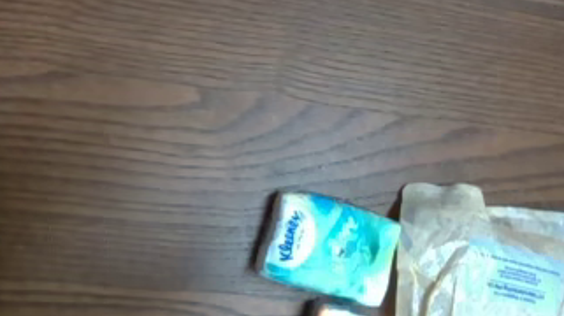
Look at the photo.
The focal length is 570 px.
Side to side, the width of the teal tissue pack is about 2 inches.
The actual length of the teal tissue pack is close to 3 inches.
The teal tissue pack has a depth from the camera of 13 inches.
